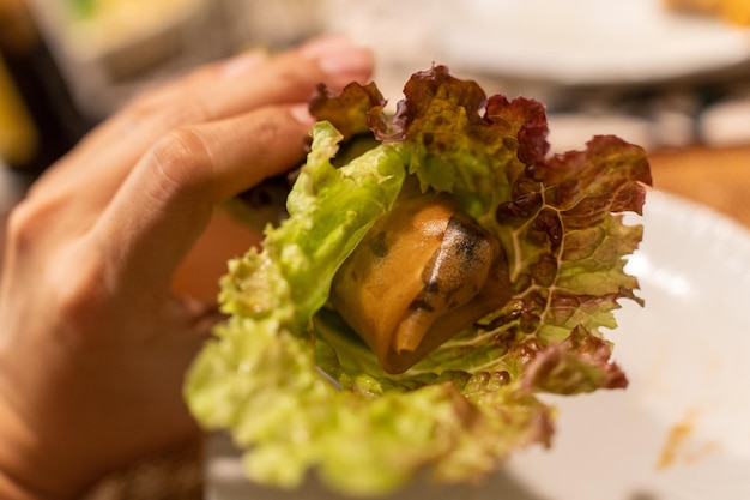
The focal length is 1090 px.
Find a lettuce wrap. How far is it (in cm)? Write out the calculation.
Pixel: (483, 354)
Edge pixels: (242, 447), (616, 138)
Size in the image = √((616 − 242)² + (447 − 138)²) = 485 px
Physical size ≈ 12.0 cm
Depth = focal length × physical size / size in the image = 1090 × 12.0 / 485 = 27.0 cm
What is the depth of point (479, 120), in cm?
27.3
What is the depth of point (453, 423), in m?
0.235
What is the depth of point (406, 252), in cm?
27.7
